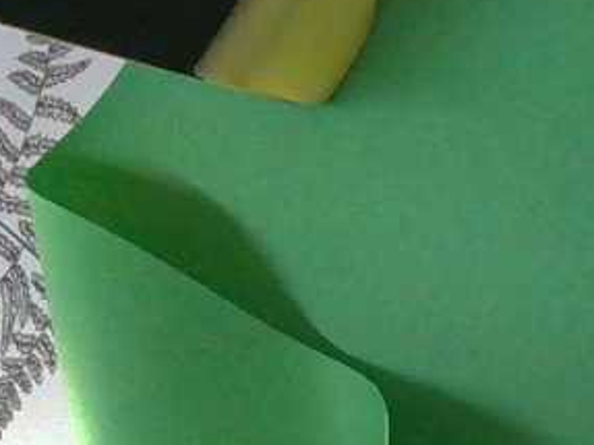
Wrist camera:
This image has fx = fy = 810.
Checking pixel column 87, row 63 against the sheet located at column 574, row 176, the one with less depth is the sheet located at column 574, row 176.
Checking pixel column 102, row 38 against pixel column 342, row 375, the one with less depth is pixel column 102, row 38.
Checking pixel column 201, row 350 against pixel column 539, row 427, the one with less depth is pixel column 539, row 427.
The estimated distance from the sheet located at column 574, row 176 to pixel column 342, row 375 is 3.8 cm.
